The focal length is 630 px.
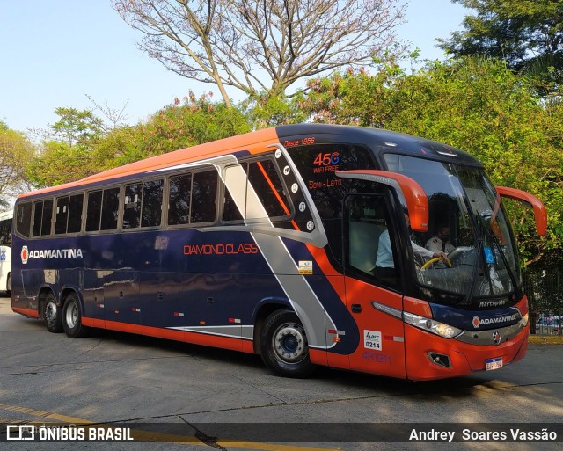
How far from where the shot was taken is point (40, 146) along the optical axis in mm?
46062

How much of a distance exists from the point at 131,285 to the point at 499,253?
21.7 feet

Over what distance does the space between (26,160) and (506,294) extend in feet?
143

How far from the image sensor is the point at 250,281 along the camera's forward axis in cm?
905

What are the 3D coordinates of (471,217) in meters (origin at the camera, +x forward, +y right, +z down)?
(7.71, 2.32, -0.10)

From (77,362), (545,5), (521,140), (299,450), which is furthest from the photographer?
(545,5)

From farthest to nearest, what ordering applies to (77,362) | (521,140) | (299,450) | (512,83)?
(512,83) → (521,140) → (77,362) → (299,450)

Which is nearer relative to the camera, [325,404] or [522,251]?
[325,404]

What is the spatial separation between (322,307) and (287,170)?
194cm

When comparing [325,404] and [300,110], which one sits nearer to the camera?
[325,404]

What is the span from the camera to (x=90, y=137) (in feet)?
133

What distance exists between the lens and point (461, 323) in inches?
276

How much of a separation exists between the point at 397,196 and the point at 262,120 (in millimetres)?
15002

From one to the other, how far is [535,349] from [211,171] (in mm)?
7495

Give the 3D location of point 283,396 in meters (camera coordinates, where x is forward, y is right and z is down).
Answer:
(7.43, 0.03, 2.01)

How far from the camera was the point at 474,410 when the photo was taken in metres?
6.89

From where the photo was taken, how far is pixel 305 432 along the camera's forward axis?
5895 millimetres

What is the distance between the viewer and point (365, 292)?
24.6 ft

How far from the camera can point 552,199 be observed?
13188mm

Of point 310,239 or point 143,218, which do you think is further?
point 143,218

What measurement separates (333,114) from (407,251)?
1354 cm

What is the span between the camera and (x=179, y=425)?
241 inches

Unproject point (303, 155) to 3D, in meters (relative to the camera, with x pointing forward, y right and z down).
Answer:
(8.41, 0.29, -0.94)
